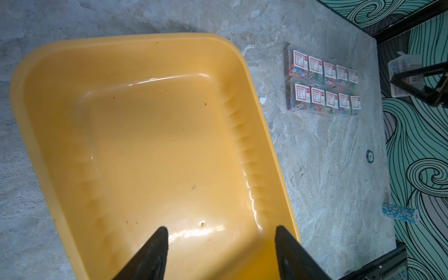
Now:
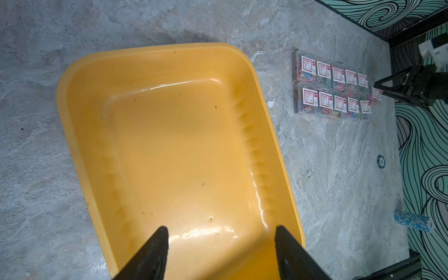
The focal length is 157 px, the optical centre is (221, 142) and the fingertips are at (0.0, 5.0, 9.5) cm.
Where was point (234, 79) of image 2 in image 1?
[224, 74]
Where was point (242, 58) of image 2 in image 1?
[232, 51]
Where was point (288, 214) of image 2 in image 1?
[282, 214]
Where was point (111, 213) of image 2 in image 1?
[87, 227]
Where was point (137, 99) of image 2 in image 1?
[116, 96]
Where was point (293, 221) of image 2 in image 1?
[288, 221]
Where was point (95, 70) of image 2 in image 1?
[61, 62]
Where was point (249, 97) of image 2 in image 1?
[241, 93]
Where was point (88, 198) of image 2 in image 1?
[54, 213]
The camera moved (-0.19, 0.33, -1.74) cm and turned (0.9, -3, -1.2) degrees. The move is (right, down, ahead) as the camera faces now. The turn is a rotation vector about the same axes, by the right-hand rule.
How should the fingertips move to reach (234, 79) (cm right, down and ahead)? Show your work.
In image 1: (224, 74)
Lens distortion: small
Corrected for the turn = (224, 74) rotated by (-0.9, 3, 1.2) degrees = (234, 77)
Disparity in y = 77 - 79 = -2 px, too small to triangulate
Depth ~ 28.2 cm
Right of the camera ~ 2.4 cm
Down from the camera ~ -10.7 cm
Offset = (right, down, depth) - fingertips = (2.4, -10.7, 28.2) - (0.0, 5.0, 9.5) = (2.4, -15.7, 18.7) cm
Is that point where the fingertips would close? no
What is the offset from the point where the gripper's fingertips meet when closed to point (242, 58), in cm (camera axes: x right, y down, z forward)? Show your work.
In image 1: (232, 51)
Lens distortion: small
Corrected for the turn = (232, 51) rotated by (-0.9, 3, 1.2) degrees = (242, 54)
Disparity in y = 54 - 58 = -4 px, too small to triangulate
Depth ~ 24.4 cm
Right of the camera ~ 3.3 cm
Down from the camera ~ -12.3 cm
Offset = (right, down, depth) - fingertips = (3.3, -12.3, 24.4) - (0.0, 5.0, 9.5) = (3.3, -17.3, 14.9) cm
Is that point where the fingertips would close? no
